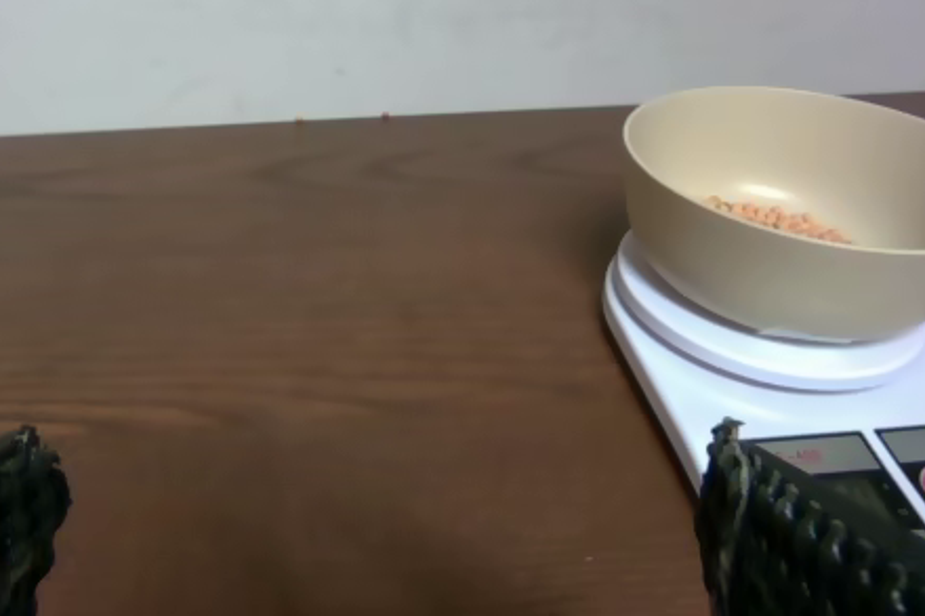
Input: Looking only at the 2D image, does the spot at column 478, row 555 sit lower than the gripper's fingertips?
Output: Yes.
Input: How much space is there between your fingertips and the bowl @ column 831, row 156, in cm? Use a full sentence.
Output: Distance from the claw tips to the bowl @ column 831, row 156 is estimated at 37.3 centimetres.
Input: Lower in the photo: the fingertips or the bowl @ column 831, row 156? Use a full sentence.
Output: In the photo, the fingertips appear lower than the bowl @ column 831, row 156.
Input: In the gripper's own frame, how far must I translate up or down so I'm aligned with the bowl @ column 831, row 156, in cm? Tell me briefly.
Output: Move 4.9 centimetres down.
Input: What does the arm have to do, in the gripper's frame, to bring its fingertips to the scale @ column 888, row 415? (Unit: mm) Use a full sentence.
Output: Shift 211 millimetres to the right, 118 millimetres down and 151 millimetres forward.
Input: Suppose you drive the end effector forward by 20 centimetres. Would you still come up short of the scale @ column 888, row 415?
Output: No.
